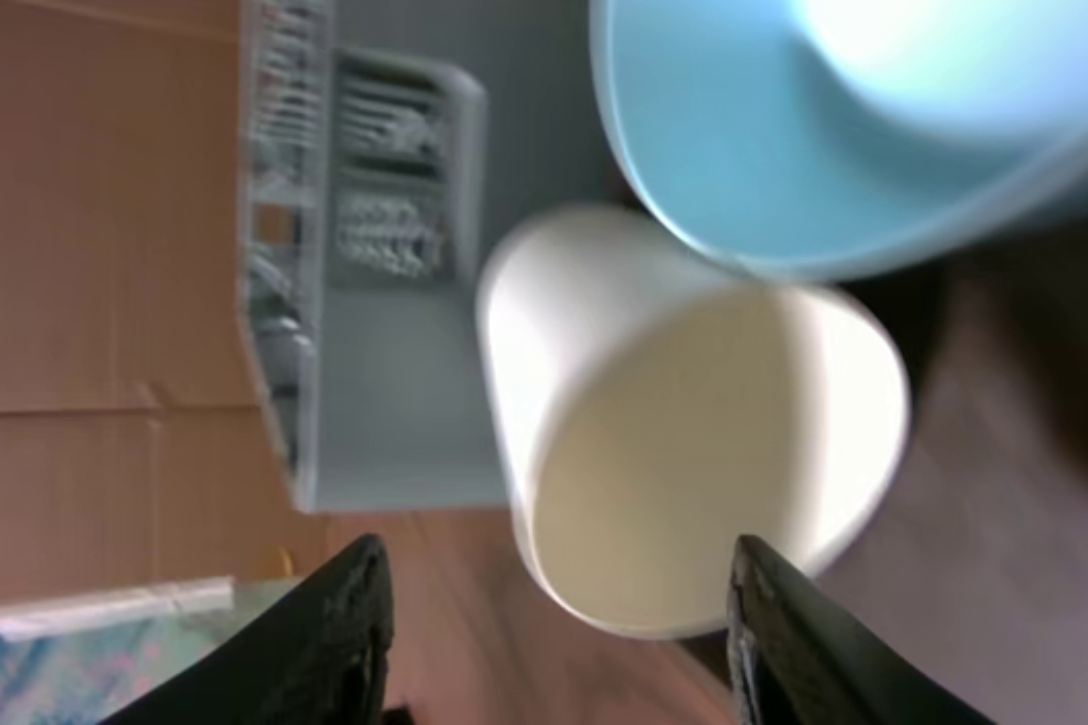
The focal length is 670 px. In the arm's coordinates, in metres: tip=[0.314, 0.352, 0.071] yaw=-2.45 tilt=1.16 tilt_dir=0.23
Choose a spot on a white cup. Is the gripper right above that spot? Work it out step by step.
White cup: at (628, 434)
Spot straight below the gripper: (911, 532)
Gap right in the picture: about -0.012 m
Gap up in the picture: about 0.020 m
Picture right, in the arm's axes = (cos(yaw), sin(yaw)) = (cos(-2.45), sin(-2.45)) = (-0.770, -0.638)
Picture up, in the arm's axes = (-sin(yaw), cos(yaw)) = (0.638, -0.770)
Move = gap right * picture right + gap up * picture up = -0.012 * (-0.770, -0.638) + 0.020 * (0.638, -0.770) = (0.022, -0.008) m
Target = tip + move = (0.314, 0.352) + (0.022, -0.008) = (0.336, 0.344) m
Distance to move = sqrt(0.022^2 + (-0.008)^2) = 0.023 m
Lined up (within 0.02 m)? 0.023 >= 0.02, so no
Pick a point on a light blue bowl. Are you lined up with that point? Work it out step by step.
Light blue bowl: at (802, 191)
Spot straight below the gripper: (911, 532)
Gap right in the picture: about -0.005 m
Gap up in the picture: about 0.064 m
Picture right, in the arm's axes = (cos(yaw), sin(yaw)) = (cos(-2.45), sin(-2.45)) = (-0.770, -0.638)
Picture up, in the arm's axes = (-sin(yaw), cos(yaw)) = (0.638, -0.770)
Move = gap right * picture right + gap up * picture up = -0.005 * (-0.770, -0.638) + 0.064 * (0.638, -0.770) = (0.045, -0.046) m
Target = tip + move = (0.314, 0.352) + (0.045, -0.046) = (0.359, 0.306) m
Distance to move = sqrt(0.045^2 + (-0.046)^2) = 0.064 m
Lined up (within 0.02 m)? 0.064 >= 0.02, so no
